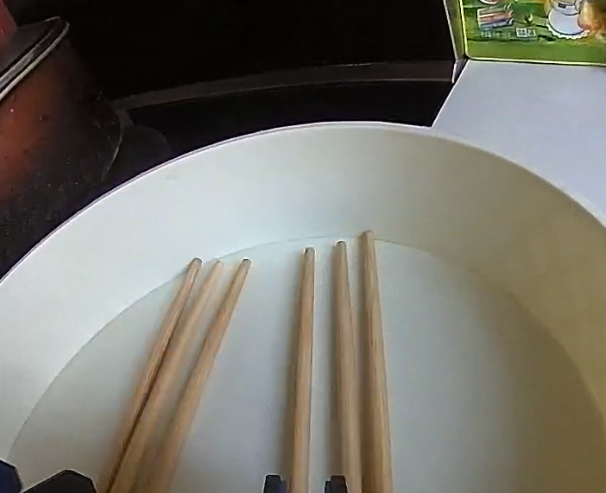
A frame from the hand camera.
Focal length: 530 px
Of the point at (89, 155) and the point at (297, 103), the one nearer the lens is the point at (89, 155).
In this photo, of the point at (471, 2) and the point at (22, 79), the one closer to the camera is the point at (22, 79).
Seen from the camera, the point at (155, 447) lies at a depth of 0.195m.
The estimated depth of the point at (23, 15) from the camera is 0.553m.
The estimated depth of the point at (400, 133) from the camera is 0.202m.
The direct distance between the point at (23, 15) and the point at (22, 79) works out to 0.419m.
